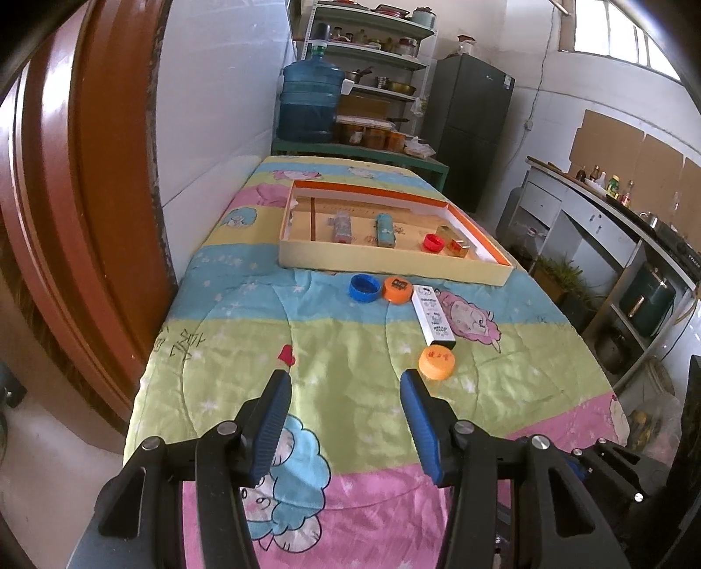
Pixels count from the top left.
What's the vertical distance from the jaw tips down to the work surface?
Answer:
5.0 centimetres
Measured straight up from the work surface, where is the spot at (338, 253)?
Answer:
2.4 centimetres
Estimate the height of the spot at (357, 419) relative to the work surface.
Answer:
0.0 centimetres
